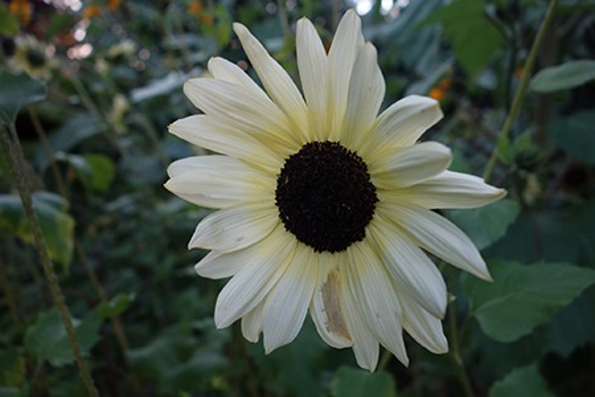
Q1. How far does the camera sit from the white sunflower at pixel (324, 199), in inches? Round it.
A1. Around 14 inches.

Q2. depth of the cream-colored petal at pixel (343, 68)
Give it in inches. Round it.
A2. Around 14 inches.

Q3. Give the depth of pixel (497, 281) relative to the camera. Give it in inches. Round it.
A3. Around 16 inches.

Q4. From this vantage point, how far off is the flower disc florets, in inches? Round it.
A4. Around 14 inches.

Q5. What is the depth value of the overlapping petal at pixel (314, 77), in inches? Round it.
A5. Around 14 inches.

